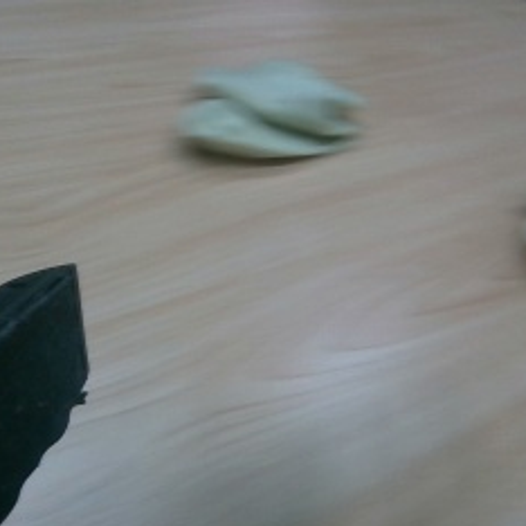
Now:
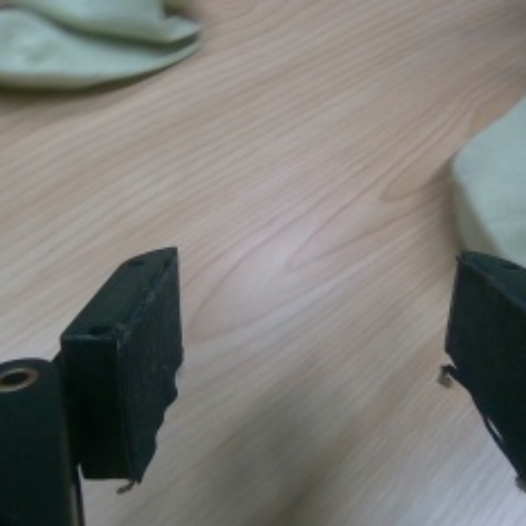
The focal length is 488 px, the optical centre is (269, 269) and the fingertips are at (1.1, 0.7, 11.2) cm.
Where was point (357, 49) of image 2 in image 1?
[480, 163]
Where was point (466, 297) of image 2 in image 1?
out of view
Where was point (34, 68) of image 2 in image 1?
[231, 139]
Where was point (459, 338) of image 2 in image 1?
out of view
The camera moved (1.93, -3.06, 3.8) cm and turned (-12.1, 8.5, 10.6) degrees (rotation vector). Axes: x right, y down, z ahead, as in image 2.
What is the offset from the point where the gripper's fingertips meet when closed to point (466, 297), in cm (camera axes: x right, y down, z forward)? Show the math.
In image 1: out of view, so can't triangulate
Estimated depth ≈ 9.5 cm
Right of the camera = (x - centre x) × depth / focal length = (466 - 269) × 9.5 / 488 = 3.8 cm
Down from the camera = (y - centre y) × depth / focal length = (297 - 269) × 9.5 / 488 = 0.5 cm
From the fingertips = (right, down, depth) - fingertips = (3.8, 0.5, 9.5) - (1.1, 0.7, 11.2) = (2.7, -0.2, -1.7) cm
Between the fingers? maybe
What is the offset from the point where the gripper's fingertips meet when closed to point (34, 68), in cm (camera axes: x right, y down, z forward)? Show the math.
In image 1: (231, 139)
Lens distortion: small
With the camera's turn undone = (231, 139) rotated by (12.1, -8.5, -10.6) degrees = (114, 33)
Disparity in x = 114 - 34 = 80 px
Pixels from centre = 114 - 269 = -155 px
Depth = (focal length × move right - pixels from centre × move ahead) / disparity = (488 × 1.93 - (-155) × 3.8) / 80 = (941.84 - (-589)) / 80 = 1530.84 / 80 = 19.1 cm
Right of the camera = (x - centre x) × depth / focal length = (34 - 269) × 19.1 / 488 = -9.2 cm
Down from the camera = (y - centre y) × depth / focal length = (68 - 269) × 19.1 / 488 = -7.9 cm
From the fingertips = (right, down, depth) - fingertips = (-9.2, -7.9, 19.1) - (1.1, 0.7, 11.2) = (-10.3, -8.6, 7.9) cm
Between the fingers? no
